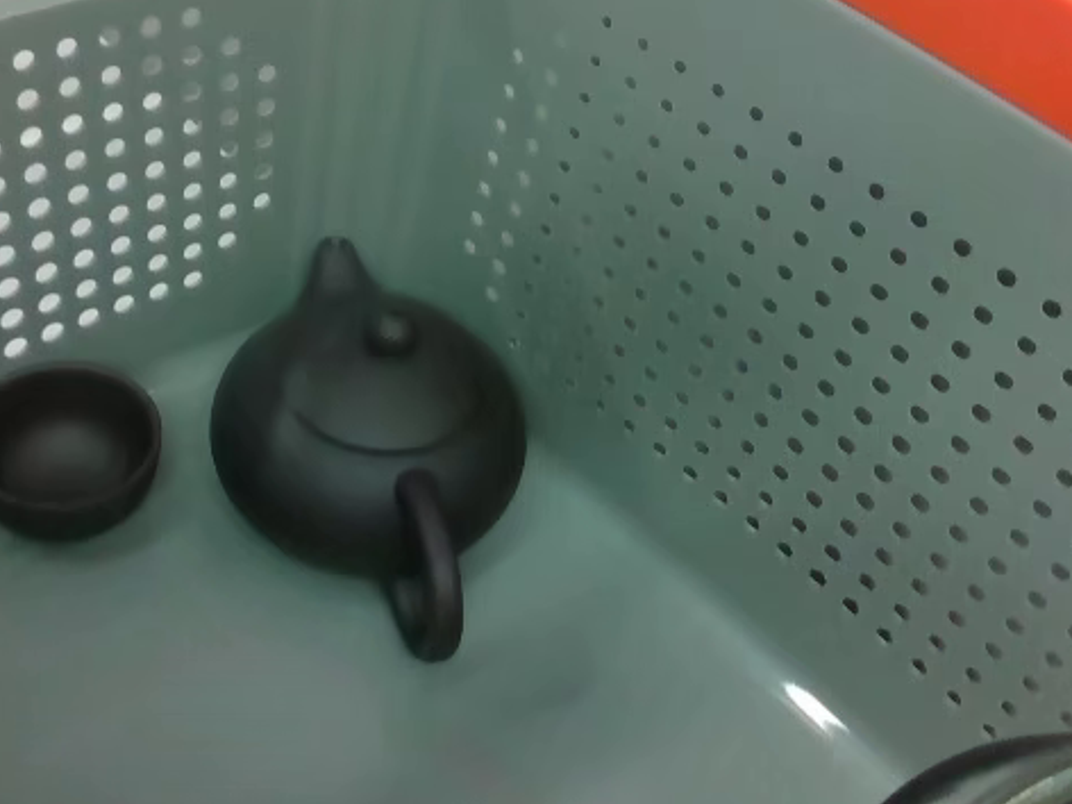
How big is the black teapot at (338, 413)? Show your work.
Physical span ≈ 7.9 cm
Edges: (247, 344), (486, 527)
Span in pixels = sqrt((486 - 247)^2 + (527 - 344)^2) = 301 px
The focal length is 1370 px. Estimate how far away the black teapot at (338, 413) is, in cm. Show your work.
Distance from the camera = focal length * physical span / span in pixels = 1370 * 7.9 / 301 = 36.0 cm
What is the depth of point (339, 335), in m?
0.352
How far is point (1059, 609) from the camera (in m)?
0.296
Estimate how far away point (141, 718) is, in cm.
32.0
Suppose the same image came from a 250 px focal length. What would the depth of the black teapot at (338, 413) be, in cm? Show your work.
Distance from the camera = focal length * physical span / span in pixels = 250 * 7.9 / 301 = 6.6 cm
